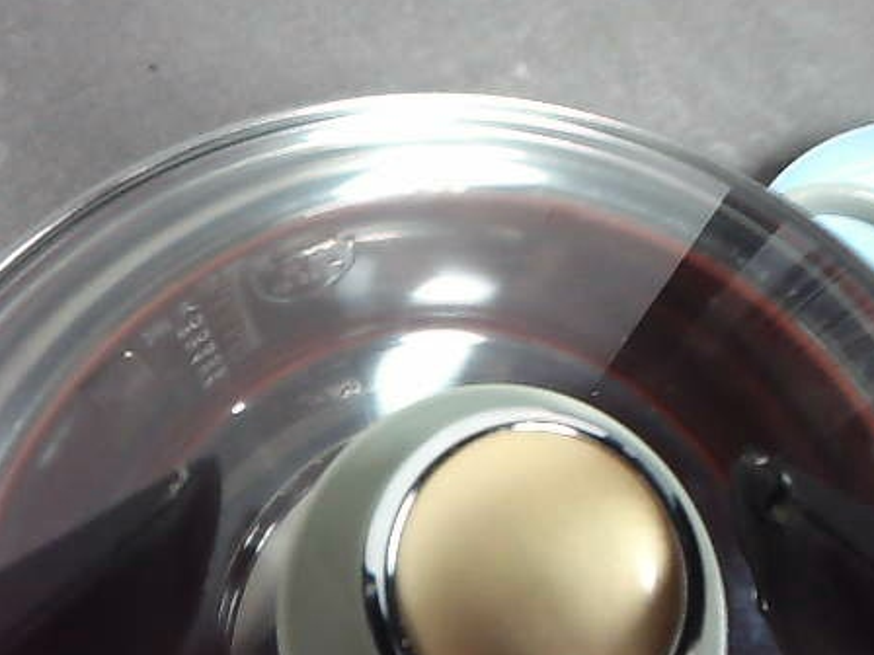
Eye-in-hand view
<question>Measure how far the pale knob at (539, 566) sits above or below the gripper's centerline in the wrist view. Give it in metres.</question>
<answer>down 0.005 m</answer>
<question>how much to nudge the hand left or right for the pale knob at (539, 566)
Give it in metres.</question>
<answer>right 0.008 m</answer>
